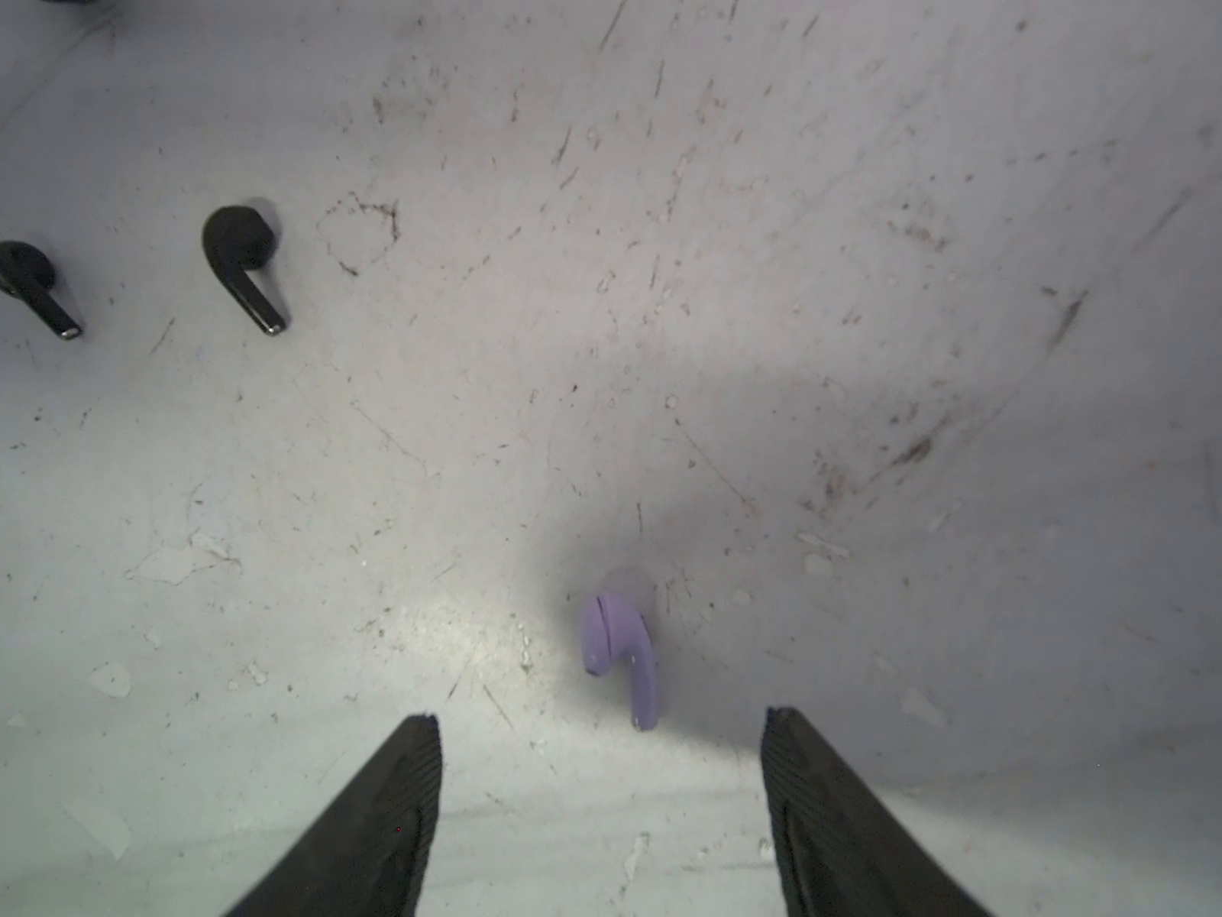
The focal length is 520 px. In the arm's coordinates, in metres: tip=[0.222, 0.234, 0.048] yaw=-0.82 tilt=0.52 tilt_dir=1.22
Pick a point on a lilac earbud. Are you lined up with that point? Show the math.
Lilac earbud: at (617, 638)
Where the gripper would land: (623, 666)
Error right in the picture: about 0.000 m
Error up in the picture: about 0.007 m
Picture right, in the arm's axes = (cos(yaw), sin(yaw)) = (cos(-0.82), sin(-0.82)) = (0.682, -0.731)
Picture up, in the arm's axes = (-sin(yaw), cos(yaw)) = (0.731, 0.682)
Move = error right * picture right + error up * picture up = 0.000 * (0.682, -0.731) + 0.007 * (0.731, 0.682) = (0.005, 0.005) m
Goal = tip + move = (0.222, 0.234) + (0.005, 0.005) = (0.227, 0.239) m
Length of the move = sqrt(0.005^2 + 0.005^2) = 0.007 m
Lined up (within 0.02 m)? 0.007 < 0.02, so yes
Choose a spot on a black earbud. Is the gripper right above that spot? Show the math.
Black earbud: at (17, 265)
Where the gripper would land: (623, 666)
Error right in the picture: about -0.182 m
Error up in the picture: about 0.101 m
Picture right, in the arm's axes = (cos(yaw), sin(yaw)) = (cos(-0.82), sin(-0.82)) = (0.682, -0.731)
Picture up, in the arm's axes = (-sin(yaw), cos(yaw)) = (0.731, 0.682)
Move = error right * picture right + error up * picture up = -0.182 * (0.682, -0.731) + 0.101 * (0.731, 0.682) = (-0.050, 0.202) m
Goal = tip + move = (0.222, 0.234) + (-0.050, 0.202) = (0.172, 0.436) m
Length of the move = sqrt((-0.050)^2 + 0.202^2) = 0.208 m
Lined up (within 0.02 m)? 0.208 >= 0.02, so no
